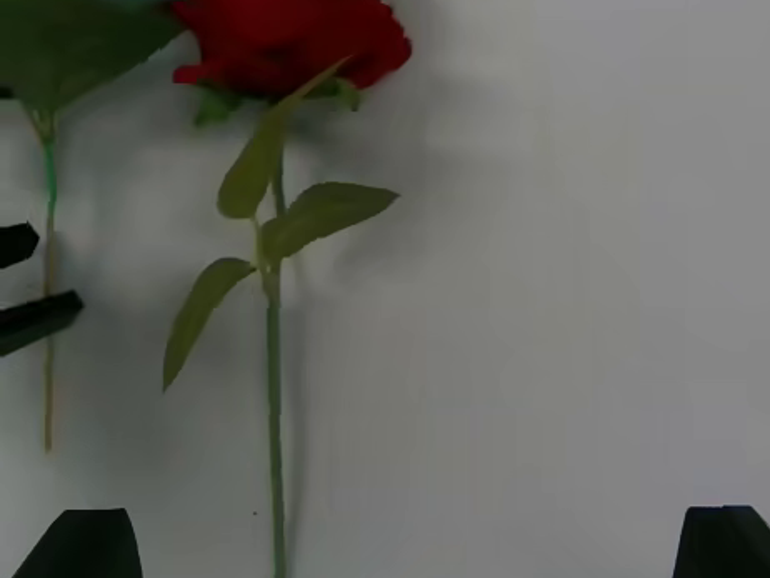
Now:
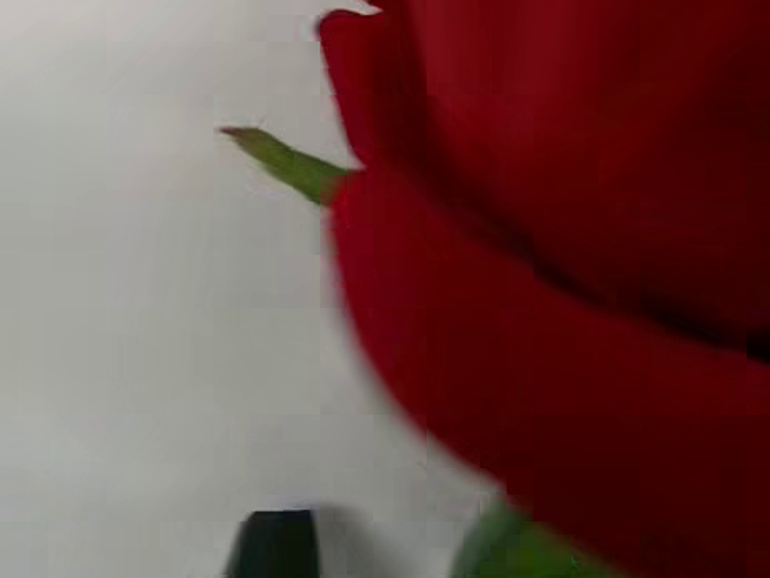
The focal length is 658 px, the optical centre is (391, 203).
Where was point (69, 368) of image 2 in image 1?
[183, 231]
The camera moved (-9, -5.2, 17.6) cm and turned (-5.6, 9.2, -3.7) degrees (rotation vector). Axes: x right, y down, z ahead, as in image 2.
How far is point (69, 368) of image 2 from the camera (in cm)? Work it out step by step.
Match in image 1: (183, 231)
Lens distortion: small
With the camera's turn undone = (183, 231) rotated by (5.6, -9.2, 3.7) degrees = (60, 148)
Shift in y = 148 - 368 = -220 px
Pixels from centre = 148 - 203 = -55 px
Depth = (focal length · move down - pixels from centre · move ahead) / shift = (658 · (-5.2) - (-55) · 17.6) / (-220) = (-3421.6 - (-968)) / (-220) = -2453.6 / (-220) = 11.2 cm
